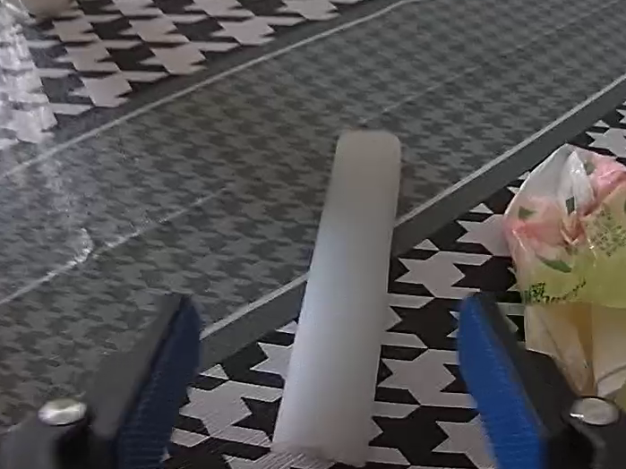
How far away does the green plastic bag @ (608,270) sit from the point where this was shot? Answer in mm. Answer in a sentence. The camera is separated from the green plastic bag @ (608,270) by 118mm.
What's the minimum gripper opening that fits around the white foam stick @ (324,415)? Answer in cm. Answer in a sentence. The width of the white foam stick @ (324,415) is 2.2cm.
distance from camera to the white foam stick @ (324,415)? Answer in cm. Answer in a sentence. The camera sees the white foam stick @ (324,415) at a depth of 12.1cm.
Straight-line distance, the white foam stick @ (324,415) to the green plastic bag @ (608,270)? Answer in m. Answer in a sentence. A straight line from the white foam stick @ (324,415) to the green plastic bag @ (608,270) would be 0.076m long.
